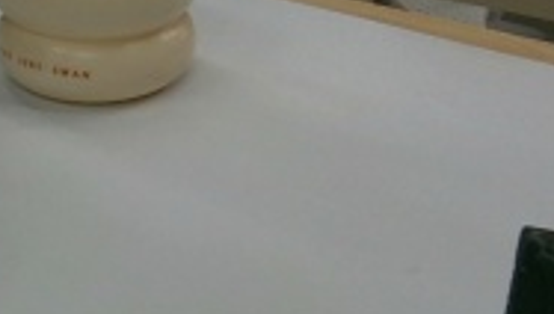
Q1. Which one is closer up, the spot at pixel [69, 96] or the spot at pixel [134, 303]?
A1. the spot at pixel [134, 303]

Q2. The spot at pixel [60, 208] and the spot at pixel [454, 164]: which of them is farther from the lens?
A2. the spot at pixel [454, 164]

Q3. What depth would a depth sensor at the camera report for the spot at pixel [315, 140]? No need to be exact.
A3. approx. 30 cm

